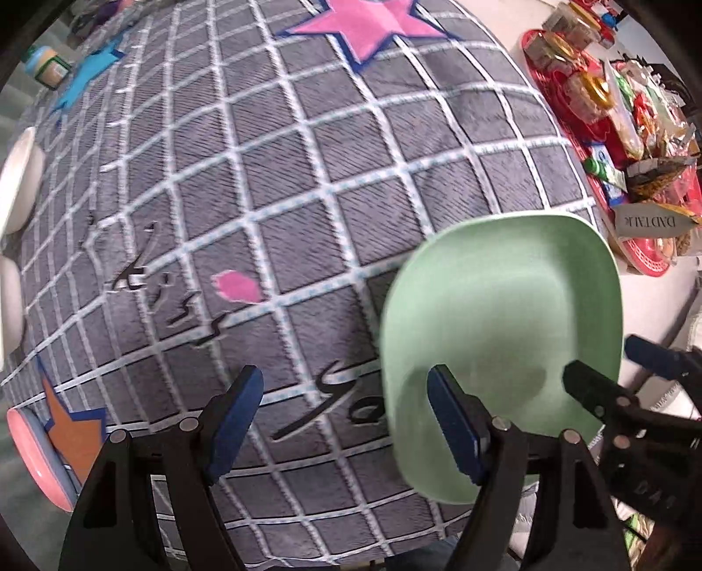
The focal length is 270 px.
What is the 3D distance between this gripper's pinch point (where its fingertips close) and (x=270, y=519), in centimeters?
12.9

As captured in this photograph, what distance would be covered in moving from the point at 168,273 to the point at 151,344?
43mm

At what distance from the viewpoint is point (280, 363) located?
0.412ft

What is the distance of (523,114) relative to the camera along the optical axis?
0.387 ft

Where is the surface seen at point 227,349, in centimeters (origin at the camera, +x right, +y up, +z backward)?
(-6.1, -2.7, -12.4)

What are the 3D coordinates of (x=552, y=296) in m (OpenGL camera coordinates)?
(0.118, 0.000, -0.123)

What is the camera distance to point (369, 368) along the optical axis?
127 millimetres

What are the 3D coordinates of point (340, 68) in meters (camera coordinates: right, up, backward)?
(-0.004, 0.134, -0.117)

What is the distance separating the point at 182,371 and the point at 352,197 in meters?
0.128

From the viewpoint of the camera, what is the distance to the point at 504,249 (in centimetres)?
11.8

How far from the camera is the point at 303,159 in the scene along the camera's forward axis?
0.120m

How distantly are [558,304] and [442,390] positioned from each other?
0.315 feet

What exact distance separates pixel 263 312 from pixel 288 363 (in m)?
0.027

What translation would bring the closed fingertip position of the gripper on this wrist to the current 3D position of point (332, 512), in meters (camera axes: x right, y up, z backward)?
(-0.010, -0.103, -0.001)

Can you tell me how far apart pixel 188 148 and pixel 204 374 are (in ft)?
0.418

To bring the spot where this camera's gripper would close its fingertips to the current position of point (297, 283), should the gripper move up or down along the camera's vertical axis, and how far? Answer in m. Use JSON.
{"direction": "up", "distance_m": 0.041}

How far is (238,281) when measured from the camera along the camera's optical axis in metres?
0.123

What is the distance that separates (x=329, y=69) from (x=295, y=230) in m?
0.104

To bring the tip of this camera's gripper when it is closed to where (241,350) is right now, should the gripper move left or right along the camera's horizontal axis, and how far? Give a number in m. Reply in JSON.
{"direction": "left", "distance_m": 0.052}

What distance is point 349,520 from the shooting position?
0.132m

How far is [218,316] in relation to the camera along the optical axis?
123mm

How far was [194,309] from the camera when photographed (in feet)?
0.403
